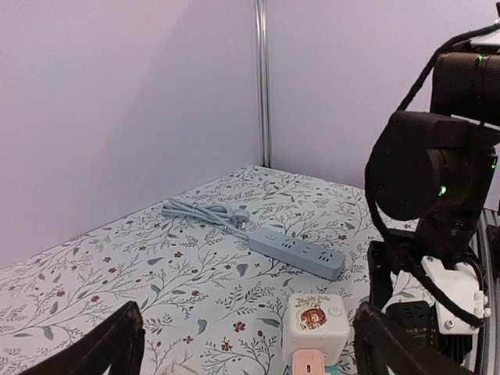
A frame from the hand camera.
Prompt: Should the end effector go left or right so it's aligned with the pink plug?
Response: Right

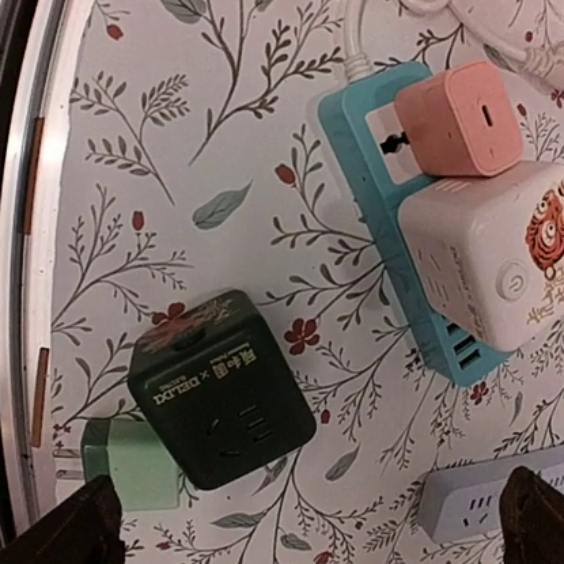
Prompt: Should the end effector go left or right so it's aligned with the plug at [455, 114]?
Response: Right

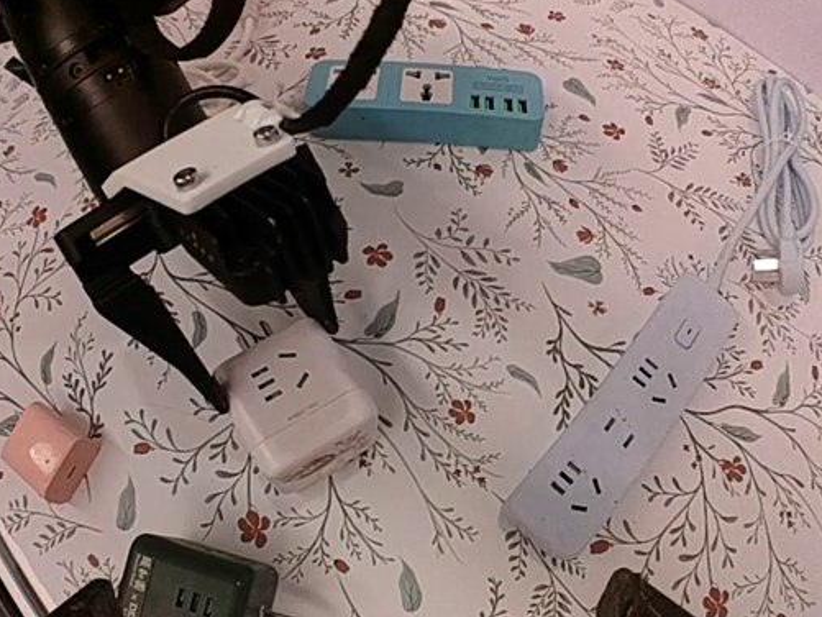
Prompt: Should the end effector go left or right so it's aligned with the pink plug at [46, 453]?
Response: Left

